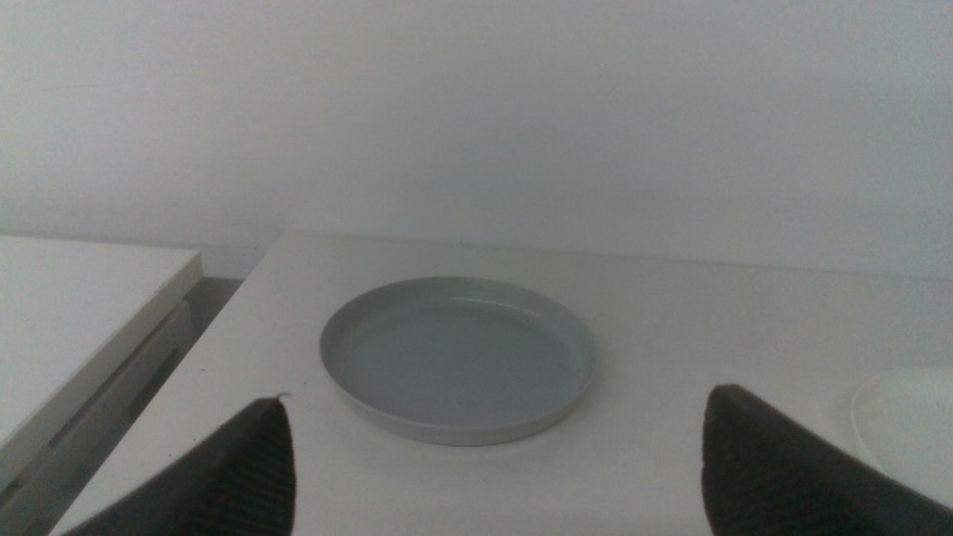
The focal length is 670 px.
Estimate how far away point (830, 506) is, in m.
0.081
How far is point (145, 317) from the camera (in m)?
0.503
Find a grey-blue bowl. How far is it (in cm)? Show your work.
Position in the image: (456, 358)
Edges: (322, 361), (594, 361)
Size in pixels = 594 - 322 = 272 px
Real size ≈ 17.9 cm
Depth = focal length * real size / size in pixels = 670 * 17.9 / 272 = 44.1 cm
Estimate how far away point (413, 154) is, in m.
0.604
